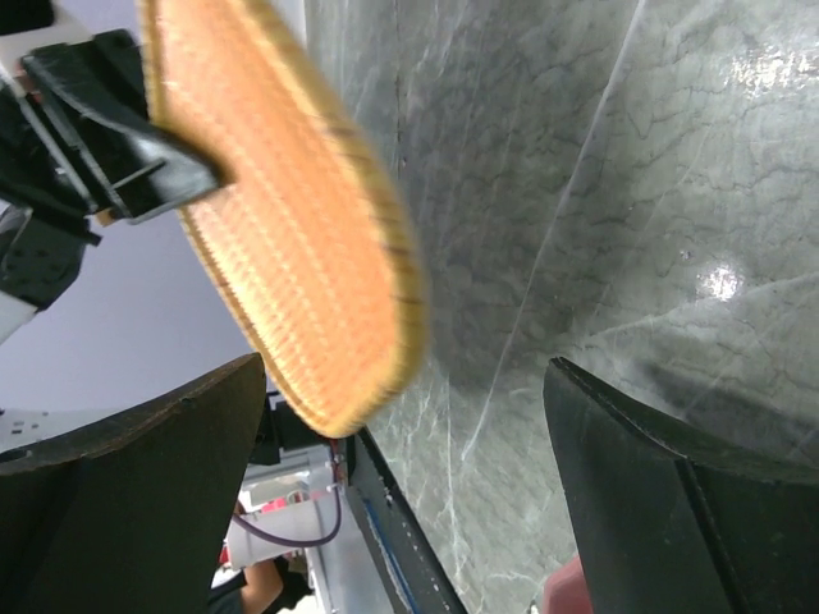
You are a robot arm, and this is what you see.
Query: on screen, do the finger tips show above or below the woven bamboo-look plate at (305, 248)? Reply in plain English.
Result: The finger tips appear below the woven bamboo-look plate at (305, 248) in the photo.
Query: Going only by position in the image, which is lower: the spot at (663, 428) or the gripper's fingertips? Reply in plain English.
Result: In the image, the spot at (663, 428) appears lower than the gripper's fingertips.
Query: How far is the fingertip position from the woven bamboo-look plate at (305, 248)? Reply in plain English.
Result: The woven bamboo-look plate is located 8.9 cm from the end effector's fingertips.
